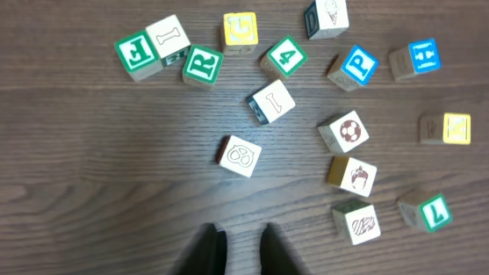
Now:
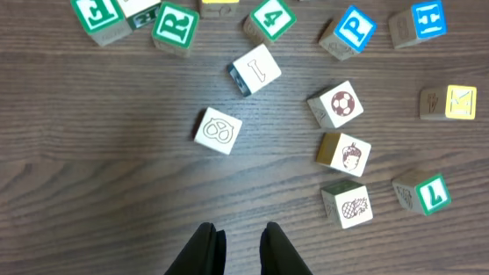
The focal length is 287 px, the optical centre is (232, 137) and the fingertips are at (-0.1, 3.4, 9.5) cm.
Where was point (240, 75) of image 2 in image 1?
[258, 107]
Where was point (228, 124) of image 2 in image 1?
[249, 150]
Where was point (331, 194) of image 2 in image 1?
[341, 213]
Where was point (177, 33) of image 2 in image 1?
[205, 71]
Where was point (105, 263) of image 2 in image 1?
out of view
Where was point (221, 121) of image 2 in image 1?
[243, 147]
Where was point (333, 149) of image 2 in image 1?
[342, 172]
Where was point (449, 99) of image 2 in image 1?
[446, 126]
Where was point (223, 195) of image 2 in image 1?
[243, 214]
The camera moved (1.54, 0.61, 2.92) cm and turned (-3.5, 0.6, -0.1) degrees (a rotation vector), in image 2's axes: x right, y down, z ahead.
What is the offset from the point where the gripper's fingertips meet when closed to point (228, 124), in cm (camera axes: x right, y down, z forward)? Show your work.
Same point in image 1: (249, 150)
Lens distortion: small
With the camera's turn undone = (249, 150) rotated by (3.5, -0.6, 0.1) degrees = (246, 132)
Disparity in x = 246 - 228 = 18 px
Pixels from centre = 246 - 232 = 14 px
Depth = (focal length * move right - pixels from centre * move ahead) / disparity = (287 * 1.54 - 14 * 2.92) / 18 = (441.98 - 40.88) / 18 = 401.1 / 18 = 22.3 cm
Right of the camera = (x - centre x) * depth / focal length = (228 - 232) * 22.3 / 287 = -0.3 cm
Down from the camera = (y - centre y) * depth / focal length = (124 - 137) * 22.3 / 287 = -1.0 cm
Offset = (right, down, depth) - fingertips = (-0.3, -1.0, 22.3) - (-0.1, 3.4, 9.5) = (-0.2, -4.4, 12.8) cm
Between the fingers? no
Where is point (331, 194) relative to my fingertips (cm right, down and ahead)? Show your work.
Same point in image 1: (341, 213)
Lens distortion: small
With the camera's turn undone = (341, 213) rotated by (3.5, -0.6, 0.1) degrees = (336, 194)
Disparity in x = 336 - 331 = 5 px, too small to triangulate
Depth by eye: about 24.7 cm
Right of the camera = (x - centre x) * depth / focal length = (331 - 232) * 24.7 / 287 = 8.5 cm
Down from the camera = (y - centre y) * depth / focal length = (194 - 137) * 24.7 / 287 = 4.9 cm
Offset = (right, down, depth) - fingertips = (8.5, 4.9, 24.7) - (-0.1, 3.4, 9.5) = (8.6, 1.5, 15.2) cm
Between the fingers? no
